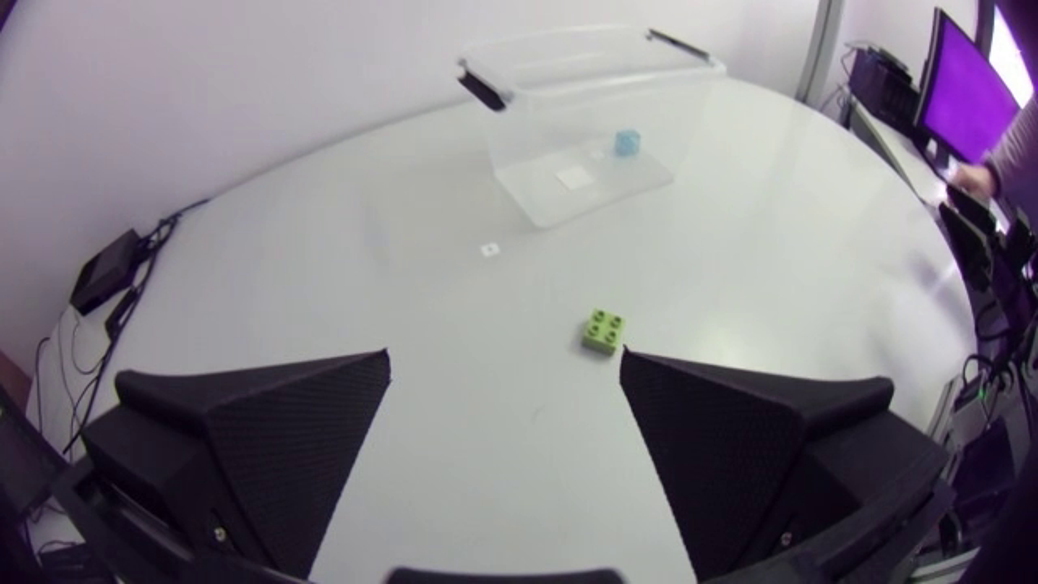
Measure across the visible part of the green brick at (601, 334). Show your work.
Physical size ≈ 3.9 cm
Opposite edges: (593, 351), (612, 313)
Apparent size = √((612 - 593)² + (351 - 313)²) = 42 px
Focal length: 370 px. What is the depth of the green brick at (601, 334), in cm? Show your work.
Distance = focal length · physical size / apparent size = 370 · 3.9 / 42 = 34.4 cm
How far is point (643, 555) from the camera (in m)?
0.201
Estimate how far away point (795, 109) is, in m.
0.654
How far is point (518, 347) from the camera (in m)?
0.330
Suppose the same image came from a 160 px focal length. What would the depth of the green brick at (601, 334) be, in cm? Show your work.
Distance = focal length · physical size / apparent size = 160 · 3.9 / 42 = 14.9 cm
